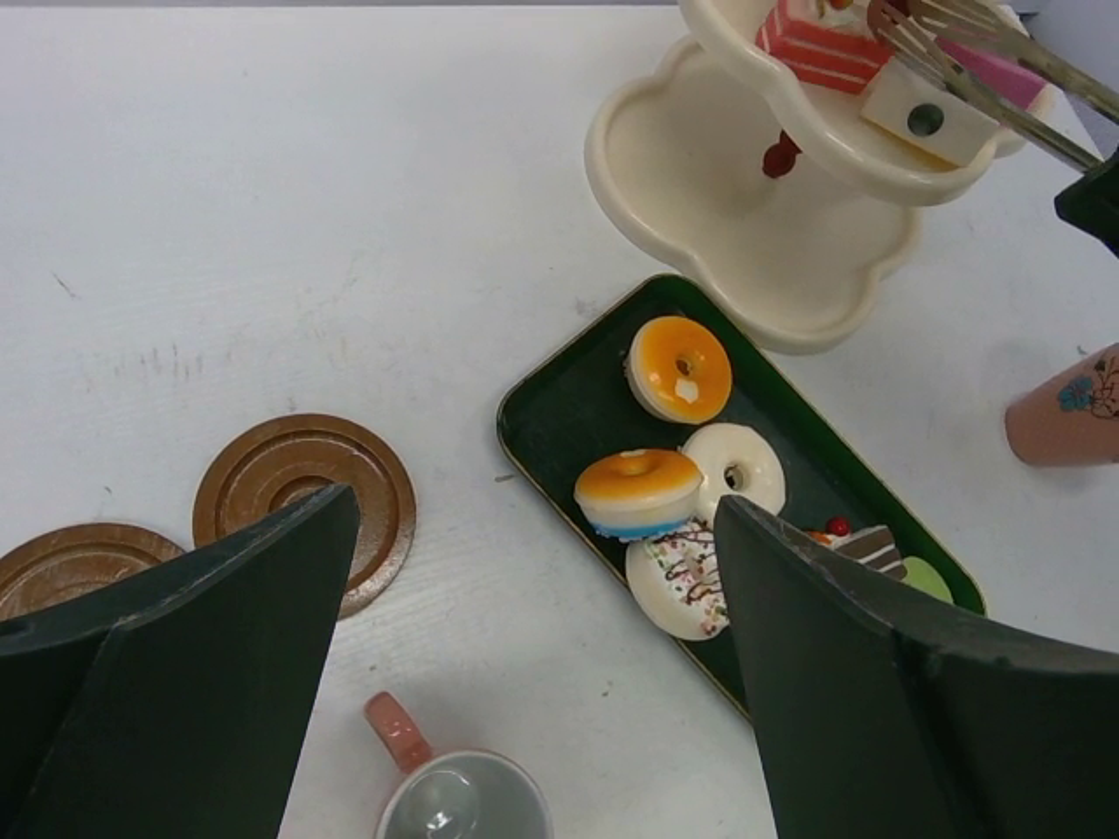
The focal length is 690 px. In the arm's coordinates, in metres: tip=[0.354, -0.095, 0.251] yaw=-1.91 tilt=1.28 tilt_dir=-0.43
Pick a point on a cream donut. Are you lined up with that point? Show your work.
Cream donut: at (635, 493)
Spot straight below the gripper: (418, 619)
Gap right in the picture ≈ 0.100 m
Gap up in the picture ≈ 0.061 m
Picture right, in the arm's axes = (cos(yaw), sin(yaw)) = (cos(-1.91), sin(-1.91)) = (-0.333, -0.943)
Picture up, in the arm's axes = (-sin(yaw), cos(yaw)) = (0.943, -0.333)
Move = gap right * picture right + gap up * picture up = 0.100 * (-0.333, -0.943) + 0.061 * (0.943, -0.333) = (0.024, -0.115) m
New position = tip + move = (0.354, -0.095) + (0.024, -0.115) = (0.378, -0.210) m
Length of the move = sqrt(0.024^2 + (-0.115)^2) = 0.117 m
Lined up (within 0.02 m)? 0.117 >= 0.02, so no
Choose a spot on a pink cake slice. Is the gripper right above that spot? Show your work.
Pink cake slice: at (829, 56)
Spot straight below the gripper: (418, 619)
Gap right in the picture ≈ 0.178 m
Gap up in the picture ≈ 0.283 m
Picture right, in the arm's axes = (cos(yaw), sin(yaw)) = (cos(-1.91), sin(-1.91)) = (-0.333, -0.943)
Picture up, in the arm's axes = (-sin(yaw), cos(yaw)) = (0.943, -0.333)
Move = gap right * picture right + gap up * picture up = 0.178 * (-0.333, -0.943) + 0.283 * (0.943, -0.333) = (0.208, -0.262) m
New position = tip + move = (0.354, -0.095) + (0.208, -0.262) = (0.562, -0.357) m
Length of the move = sqrt(0.208^2 + (-0.262)^2) = 0.335 m
Lined up (within 0.02 m)? 0.335 >= 0.02, so no
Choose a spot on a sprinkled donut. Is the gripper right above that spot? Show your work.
Sprinkled donut: at (677, 366)
Spot straight below the gripper: (418, 619)
Gap right in the picture ≈ 0.142 m
Gap up in the picture ≈ 0.154 m
Picture right, in the arm's axes = (cos(yaw), sin(yaw)) = (cos(-1.91), sin(-1.91)) = (-0.333, -0.943)
Picture up, in the arm's axes = (-sin(yaw), cos(yaw)) = (0.943, -0.333)
Move = gap right * picture right + gap up * picture up = 0.142 * (-0.333, -0.943) + 0.154 * (0.943, -0.333) = (0.098, -0.185) m
New position = tip + move = (0.354, -0.095) + (0.098, -0.185) = (0.452, -0.280) m
Length of the move = sqrt(0.098^2 + (-0.185)^2) = 0.209 m
Lined up (within 0.02 m)? 0.209 >= 0.02, so no
